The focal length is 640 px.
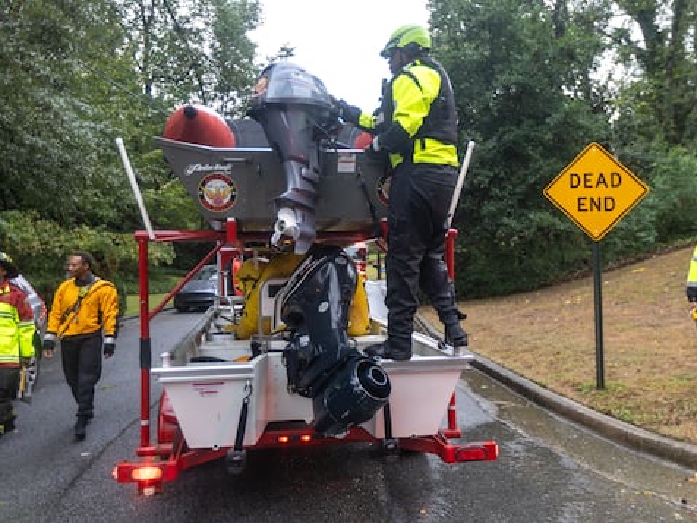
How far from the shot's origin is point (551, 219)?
15890 millimetres

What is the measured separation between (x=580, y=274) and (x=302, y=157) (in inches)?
629

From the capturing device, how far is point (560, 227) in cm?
1608

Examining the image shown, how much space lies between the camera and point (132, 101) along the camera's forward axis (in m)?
21.0

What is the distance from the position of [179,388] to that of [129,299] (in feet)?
72.3

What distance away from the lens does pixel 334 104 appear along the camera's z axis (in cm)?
417

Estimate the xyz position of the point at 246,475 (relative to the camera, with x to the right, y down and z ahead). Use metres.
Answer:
(-0.77, 1.62, 4.84)

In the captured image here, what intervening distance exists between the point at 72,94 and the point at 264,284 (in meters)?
9.85

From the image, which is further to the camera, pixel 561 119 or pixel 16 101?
pixel 561 119

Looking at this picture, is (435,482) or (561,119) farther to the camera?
(561,119)

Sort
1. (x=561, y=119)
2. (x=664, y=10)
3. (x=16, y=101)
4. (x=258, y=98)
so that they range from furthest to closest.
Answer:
(x=664, y=10) > (x=561, y=119) > (x=16, y=101) > (x=258, y=98)

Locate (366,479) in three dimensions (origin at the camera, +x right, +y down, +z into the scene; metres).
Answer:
(0.14, 1.63, 4.77)

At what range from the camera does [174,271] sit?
119 ft

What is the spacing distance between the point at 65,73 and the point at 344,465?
31.1ft

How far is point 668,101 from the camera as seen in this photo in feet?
87.5

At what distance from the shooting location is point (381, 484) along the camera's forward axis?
468 centimetres

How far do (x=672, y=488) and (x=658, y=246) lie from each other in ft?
51.0

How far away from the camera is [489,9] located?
53.3 feet

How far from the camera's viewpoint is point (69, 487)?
4.66m

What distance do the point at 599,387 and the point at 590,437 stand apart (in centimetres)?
120

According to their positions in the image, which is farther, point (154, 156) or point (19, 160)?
point (154, 156)

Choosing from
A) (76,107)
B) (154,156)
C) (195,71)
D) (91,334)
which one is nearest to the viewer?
(91,334)

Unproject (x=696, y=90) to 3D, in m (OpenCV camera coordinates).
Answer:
(14.21, -7.00, 26.54)
